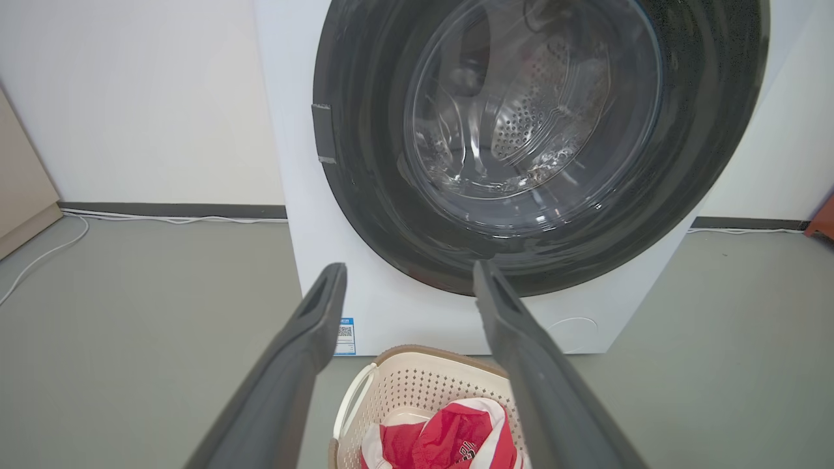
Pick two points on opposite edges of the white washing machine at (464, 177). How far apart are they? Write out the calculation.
Actual size ≈ 54.9 cm
Opposite edges: (282, 177), (717, 177)
Size in pixels = 717 - 282 = 435 px
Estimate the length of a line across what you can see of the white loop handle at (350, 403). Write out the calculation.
Actual size ≈ 10.7 cm
Opposite edges: (333, 437), (371, 363)
Size in pixels = sqrt((371 - 333)^2 + (437 - 363)^2) = 83 px
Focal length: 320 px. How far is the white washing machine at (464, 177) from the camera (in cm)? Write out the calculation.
Depth = focal length * actual size / size in pixels = 320 * 54.9 / 435 = 40.4 cm
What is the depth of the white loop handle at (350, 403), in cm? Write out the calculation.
Depth = focal length * actual size / size in pixels = 320 * 10.7 / 83 = 41.3 cm
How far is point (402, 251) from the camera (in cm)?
44.8
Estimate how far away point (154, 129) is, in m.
0.90
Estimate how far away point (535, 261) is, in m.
0.46
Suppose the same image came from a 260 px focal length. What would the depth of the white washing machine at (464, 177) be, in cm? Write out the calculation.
Depth = focal length * actual size / size in pixels = 260 * 54.9 / 435 = 32.8 cm
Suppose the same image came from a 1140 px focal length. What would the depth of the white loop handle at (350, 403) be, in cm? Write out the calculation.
Depth = focal length * actual size / size in pixels = 1140 * 10.7 / 83 = 147.0 cm
